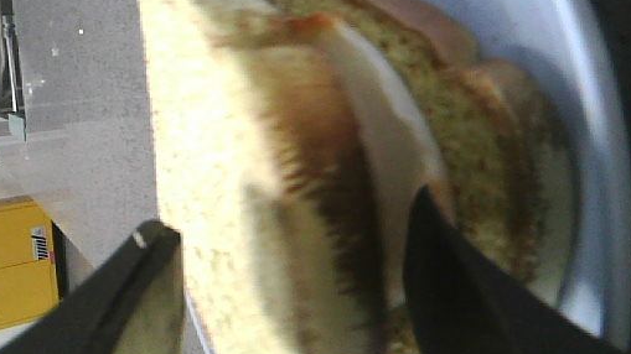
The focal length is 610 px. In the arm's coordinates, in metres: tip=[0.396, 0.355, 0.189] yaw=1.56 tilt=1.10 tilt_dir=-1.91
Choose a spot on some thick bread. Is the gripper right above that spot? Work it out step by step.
Thick bread: at (265, 193)
Spot straight below the gripper: (309, 259)
Offset right in the image ≈ -0.008 m
Offset up in the image ≈ 0.012 m
Image right, in the arm's axes = (cos(yaw), sin(yaw)) = (cos(1.56), sin(1.56)) = (0.011, 1.000)
Image up, in the arm's axes = (-sin(yaw), cos(yaw)) = (-1.000, 0.011)
Move = offset right × image right + offset up × image up = -0.008 × (0.011, 1.000) + 0.012 × (-1.000, 0.011) = (-0.012, -0.008) m
Target = tip + move = (0.396, 0.355) + (-0.012, -0.008) = (0.384, 0.347) m
Length of the move = √((-0.012)² + (-0.008)²) = 0.014 m
Lined up (within 0.02 m)? 0.014 < 0.02, so yes
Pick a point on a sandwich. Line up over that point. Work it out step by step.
Sandwich: at (319, 94)
Spot straight below the gripper: (309, 259)
Offset right in the image ≈ -0.006 m
Offset up in the image ≈ 0.032 m
Image right, in the arm's axes = (cos(yaw), sin(yaw)) = (cos(1.56), sin(1.56)) = (0.011, 1.000)
Image up, in the arm's axes = (-sin(yaw), cos(yaw)) = (-1.000, 0.011)
Move = offset right × image right + offset up × image up = -0.006 × (0.011, 1.000) + 0.032 × (-1.000, 0.011) = (-0.032, -0.006) m
Target = tip + move = (0.396, 0.355) + (-0.032, -0.006) = (0.364, 0.349) m
Length of the move = √((-0.032)² + (-0.006)²) = 0.033 m
Lined up before moving (within 0.02 m)? 0.033 ≥ 0.02, so no
